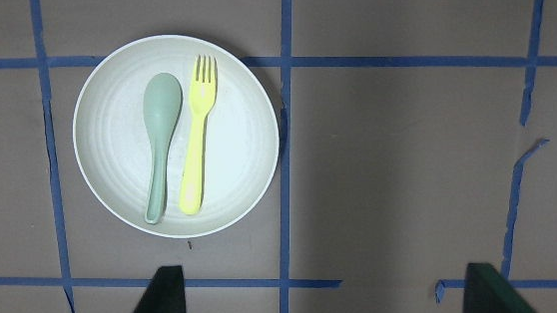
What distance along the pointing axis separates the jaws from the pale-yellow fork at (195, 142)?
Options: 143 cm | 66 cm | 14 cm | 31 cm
31 cm
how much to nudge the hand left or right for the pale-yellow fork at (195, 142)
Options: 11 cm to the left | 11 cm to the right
11 cm to the left
